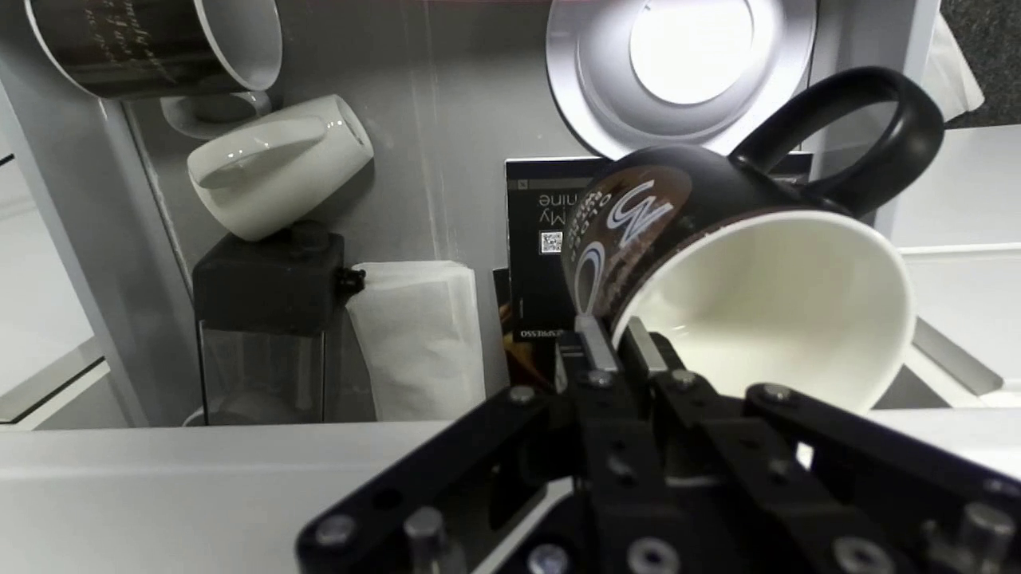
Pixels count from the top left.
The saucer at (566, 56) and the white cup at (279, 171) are 8in apart.
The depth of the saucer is 14in.
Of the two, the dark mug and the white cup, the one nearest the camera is the dark mug.
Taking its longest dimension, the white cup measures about 4in.
